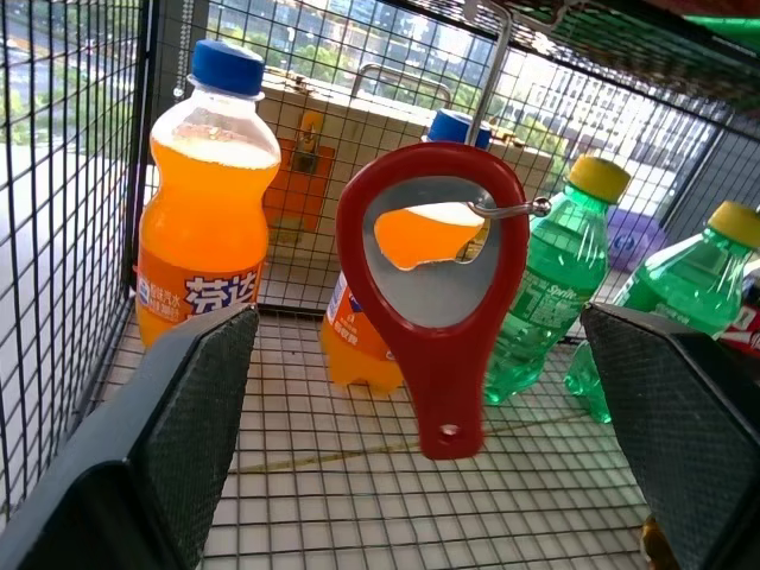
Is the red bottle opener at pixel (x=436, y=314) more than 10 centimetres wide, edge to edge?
no

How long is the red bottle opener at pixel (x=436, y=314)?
6.7 centimetres

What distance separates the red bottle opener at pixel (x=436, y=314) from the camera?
12.1 centimetres

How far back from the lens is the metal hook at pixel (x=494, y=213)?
10.7 centimetres

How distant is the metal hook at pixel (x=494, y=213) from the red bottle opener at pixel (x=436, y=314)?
3.0 centimetres

